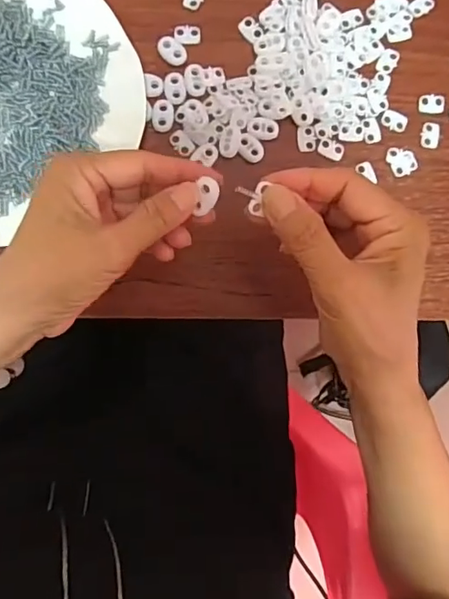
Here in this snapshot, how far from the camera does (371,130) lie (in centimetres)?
37.4

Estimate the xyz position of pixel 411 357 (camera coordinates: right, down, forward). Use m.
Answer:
(0.100, 0.030, 0.284)

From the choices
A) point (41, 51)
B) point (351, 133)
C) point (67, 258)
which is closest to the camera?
point (67, 258)

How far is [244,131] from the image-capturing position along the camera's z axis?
36.1cm

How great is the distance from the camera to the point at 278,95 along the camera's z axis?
1.187 feet

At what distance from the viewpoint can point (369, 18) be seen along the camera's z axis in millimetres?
373

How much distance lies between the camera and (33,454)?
41.8cm

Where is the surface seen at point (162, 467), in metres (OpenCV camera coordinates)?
(-0.048, 0.128, 0.402)

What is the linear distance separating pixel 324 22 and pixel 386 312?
229mm

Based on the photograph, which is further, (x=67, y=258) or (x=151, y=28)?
(x=151, y=28)

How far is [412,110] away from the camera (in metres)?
0.377

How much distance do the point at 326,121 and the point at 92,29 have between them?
0.175 meters

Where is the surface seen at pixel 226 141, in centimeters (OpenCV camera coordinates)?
(0.1, -11.3, 36.1)

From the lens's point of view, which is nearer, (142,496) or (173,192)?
(173,192)

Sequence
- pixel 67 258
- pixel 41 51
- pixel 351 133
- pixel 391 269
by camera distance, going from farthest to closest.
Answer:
pixel 351 133 → pixel 41 51 → pixel 391 269 → pixel 67 258

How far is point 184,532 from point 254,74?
340 millimetres

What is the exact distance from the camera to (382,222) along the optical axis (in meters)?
0.264

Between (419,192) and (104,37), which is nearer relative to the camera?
(104,37)

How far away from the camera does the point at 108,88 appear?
0.341 meters

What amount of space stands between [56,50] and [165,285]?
0.178 metres

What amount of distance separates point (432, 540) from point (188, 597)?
17.2 cm

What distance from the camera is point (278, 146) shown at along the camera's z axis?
0.368 m

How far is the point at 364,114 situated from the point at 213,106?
11.1 cm
